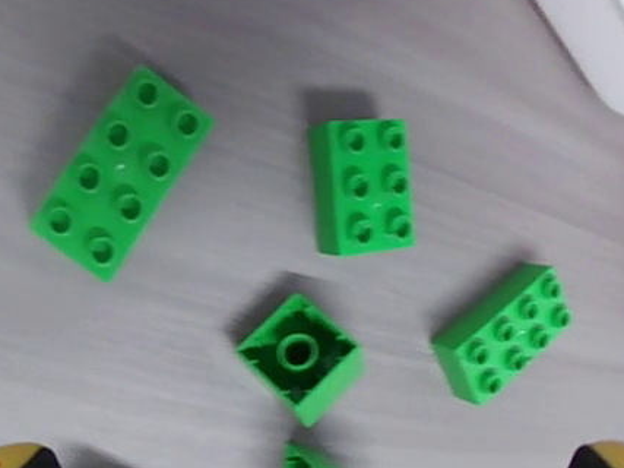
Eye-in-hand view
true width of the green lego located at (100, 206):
0.031 meters
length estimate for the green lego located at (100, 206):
0.063 meters
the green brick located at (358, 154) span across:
0.035 meters
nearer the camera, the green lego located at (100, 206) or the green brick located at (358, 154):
The green lego
